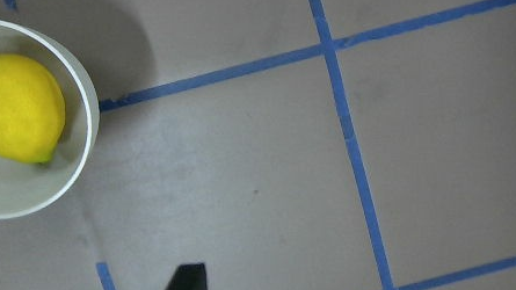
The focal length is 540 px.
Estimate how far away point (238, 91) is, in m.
0.467
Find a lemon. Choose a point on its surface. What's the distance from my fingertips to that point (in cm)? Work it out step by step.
Where the fingertips would meet: pixel (368, 274), depth ≈ 16.0 cm
Lemon: pixel (13, 101), depth ≈ 41.7 cm
Forward = object depth - fingertip depth = 41.7 - 16.0 = 25.7 cm
Right of the fingertips ≈ -25.6 cm
Down from the fingertips ≈ -4.2 cm
Distance = sqrt(forward^2 + right^2 + down^2) = sqrt(25.7^2 + (-25.6)^2 + (-4.2)^2) = 36.5 cm
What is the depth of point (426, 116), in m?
0.478
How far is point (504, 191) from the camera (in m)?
0.495
